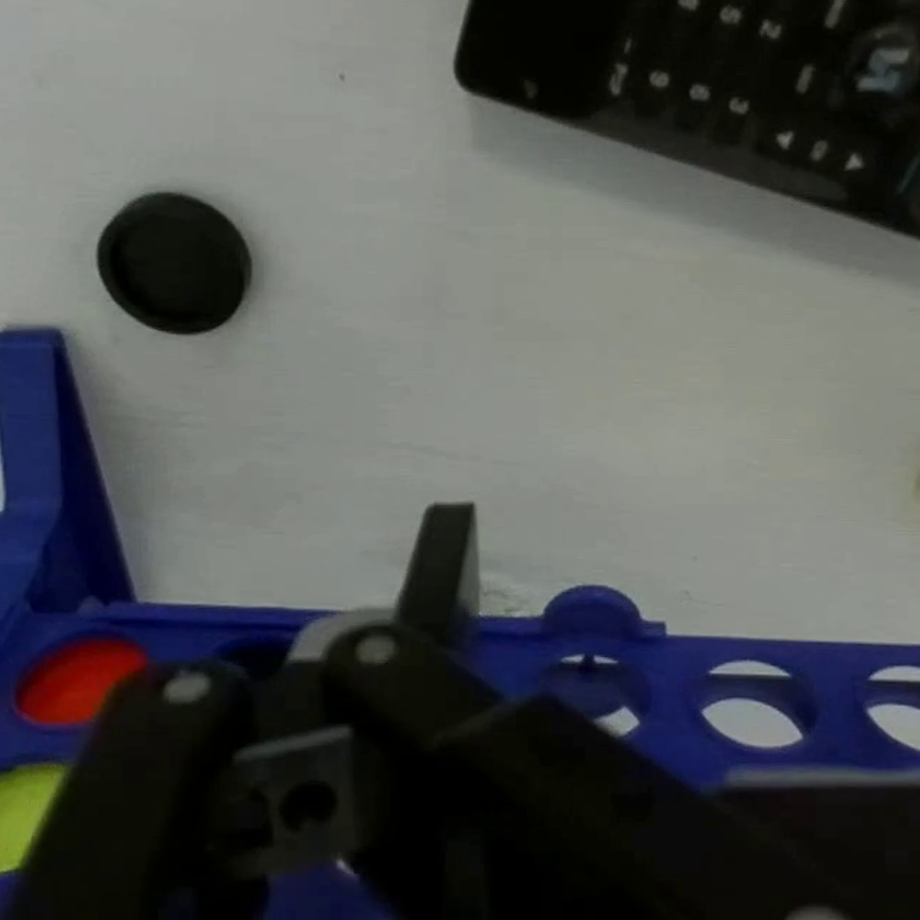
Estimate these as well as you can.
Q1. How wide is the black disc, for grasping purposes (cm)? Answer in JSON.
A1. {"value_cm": 3.2}

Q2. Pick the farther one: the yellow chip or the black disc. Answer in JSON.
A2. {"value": "black disc"}

